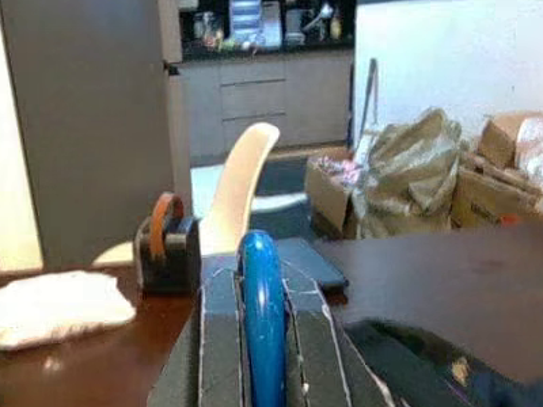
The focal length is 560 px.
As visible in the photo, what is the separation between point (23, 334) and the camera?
1.544 ft

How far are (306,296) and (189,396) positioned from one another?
0.028m

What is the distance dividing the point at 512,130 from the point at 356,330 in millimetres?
1214

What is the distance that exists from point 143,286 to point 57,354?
0.426ft

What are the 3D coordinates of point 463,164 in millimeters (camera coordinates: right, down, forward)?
(531, -108, 1597)

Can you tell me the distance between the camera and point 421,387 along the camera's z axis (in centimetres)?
39.3

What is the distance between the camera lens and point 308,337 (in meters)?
0.083

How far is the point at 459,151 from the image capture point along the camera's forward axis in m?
1.654

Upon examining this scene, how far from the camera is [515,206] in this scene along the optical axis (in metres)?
1.396

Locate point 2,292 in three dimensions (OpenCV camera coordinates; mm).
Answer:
(-259, 85, 505)

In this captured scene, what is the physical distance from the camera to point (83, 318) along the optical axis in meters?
0.497

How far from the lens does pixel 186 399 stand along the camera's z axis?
74 mm

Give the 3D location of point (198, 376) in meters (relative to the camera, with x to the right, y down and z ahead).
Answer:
(-0.010, 0.024, 0.076)

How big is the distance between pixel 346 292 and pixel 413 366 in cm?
17.2

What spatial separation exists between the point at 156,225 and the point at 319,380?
50.1cm

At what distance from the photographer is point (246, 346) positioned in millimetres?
84

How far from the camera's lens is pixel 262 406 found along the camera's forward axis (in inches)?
3.05
